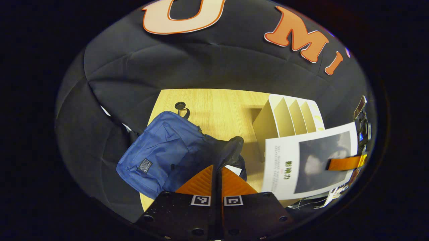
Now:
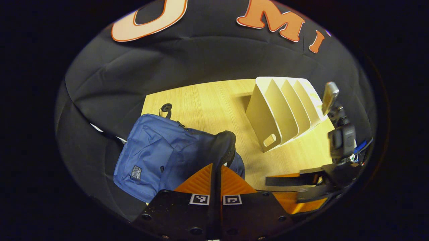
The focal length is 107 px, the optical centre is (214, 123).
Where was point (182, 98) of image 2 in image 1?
[196, 99]
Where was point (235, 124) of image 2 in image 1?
[241, 132]
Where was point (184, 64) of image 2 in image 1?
[206, 68]
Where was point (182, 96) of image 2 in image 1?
[196, 97]
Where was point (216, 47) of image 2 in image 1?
[239, 58]
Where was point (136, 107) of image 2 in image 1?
[149, 99]
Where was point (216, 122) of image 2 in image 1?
[224, 128]
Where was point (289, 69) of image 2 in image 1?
[300, 89]
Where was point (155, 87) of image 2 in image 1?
[172, 84]
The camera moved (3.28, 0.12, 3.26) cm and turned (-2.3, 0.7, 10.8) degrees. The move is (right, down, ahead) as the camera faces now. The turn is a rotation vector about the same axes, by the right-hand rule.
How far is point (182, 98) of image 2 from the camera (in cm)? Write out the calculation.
In image 1: (196, 99)
Lens distortion: too large to triangulate
Estimated depth ≈ 52.0 cm
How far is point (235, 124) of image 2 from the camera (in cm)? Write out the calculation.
In image 1: (241, 132)
Lens distortion: small
Without the rotation = (241, 132) rotated by (2.3, -0.7, -10.8) degrees = (240, 123)
Disparity in x = 240 − 235 = 5 px, too small to triangulate
Estimated depth ≈ 44.0 cm
